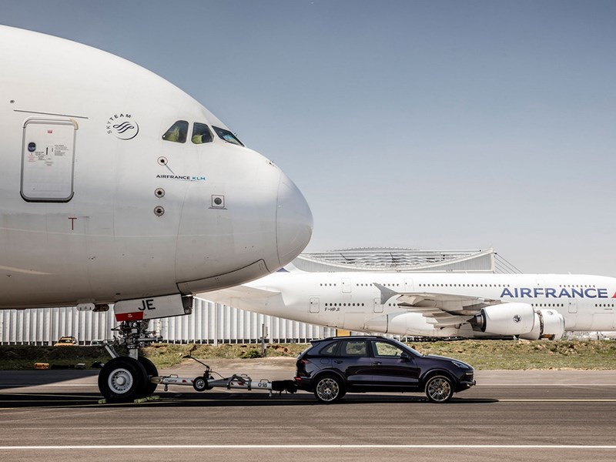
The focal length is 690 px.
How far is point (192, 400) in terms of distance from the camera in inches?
611

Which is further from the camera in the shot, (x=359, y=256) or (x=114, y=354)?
(x=359, y=256)

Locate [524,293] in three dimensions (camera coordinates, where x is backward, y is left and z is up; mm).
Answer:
(-41312, -12955, -3751)

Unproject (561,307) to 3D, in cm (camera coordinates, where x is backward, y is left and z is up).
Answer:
(-4125, -1514, -457)

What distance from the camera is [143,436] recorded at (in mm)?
9945

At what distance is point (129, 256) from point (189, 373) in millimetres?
13359

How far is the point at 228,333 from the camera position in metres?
53.5

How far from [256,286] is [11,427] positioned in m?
28.9

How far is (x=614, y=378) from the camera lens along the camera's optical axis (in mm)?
23547

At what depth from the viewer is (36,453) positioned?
8.70 metres

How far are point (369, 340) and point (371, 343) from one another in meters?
0.09

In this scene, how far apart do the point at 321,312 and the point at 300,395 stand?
22.9 metres

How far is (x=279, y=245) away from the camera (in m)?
13.2

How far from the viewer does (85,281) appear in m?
13.0

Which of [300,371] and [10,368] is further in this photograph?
[10,368]

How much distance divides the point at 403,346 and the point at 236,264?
15.5ft

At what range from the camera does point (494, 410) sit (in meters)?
13.7

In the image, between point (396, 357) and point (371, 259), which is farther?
point (371, 259)

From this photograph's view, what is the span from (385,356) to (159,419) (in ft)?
18.3

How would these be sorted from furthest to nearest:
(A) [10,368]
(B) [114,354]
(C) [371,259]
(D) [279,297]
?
(C) [371,259] → (D) [279,297] → (A) [10,368] → (B) [114,354]

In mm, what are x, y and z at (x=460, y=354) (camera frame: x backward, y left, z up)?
(-35062, -7714, -6269)

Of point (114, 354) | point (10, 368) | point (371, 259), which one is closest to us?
point (114, 354)

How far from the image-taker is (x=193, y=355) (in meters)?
35.7
